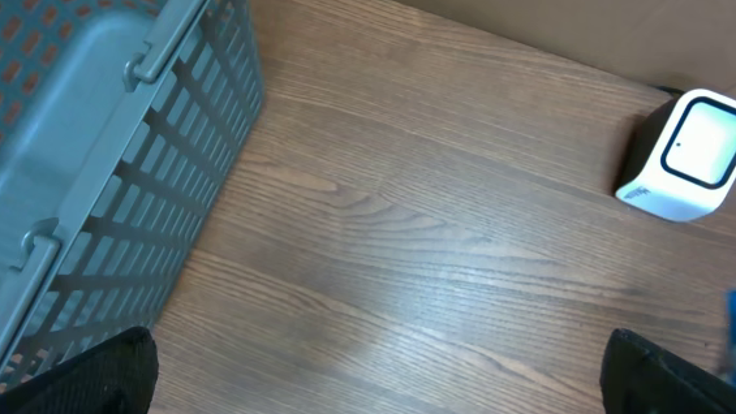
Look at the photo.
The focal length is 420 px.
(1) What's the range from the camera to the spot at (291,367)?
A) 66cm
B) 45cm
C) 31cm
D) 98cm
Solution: B
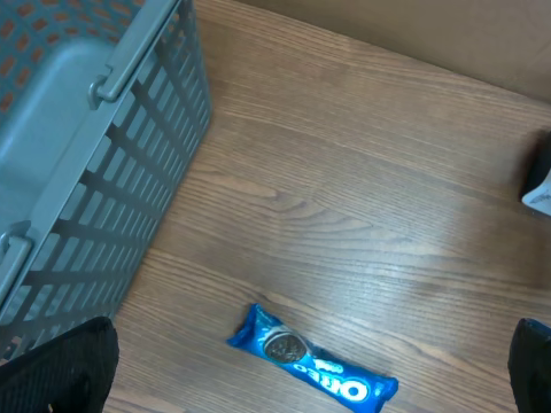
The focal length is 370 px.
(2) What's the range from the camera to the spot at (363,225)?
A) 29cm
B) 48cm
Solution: B
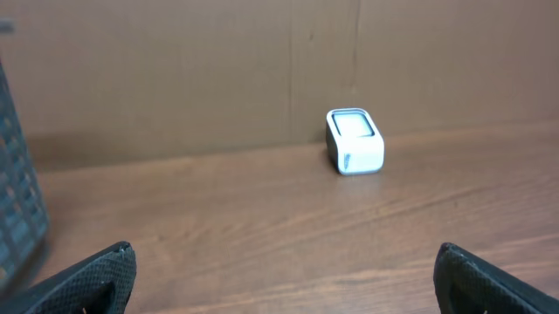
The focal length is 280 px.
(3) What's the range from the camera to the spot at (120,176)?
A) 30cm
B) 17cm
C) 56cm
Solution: C
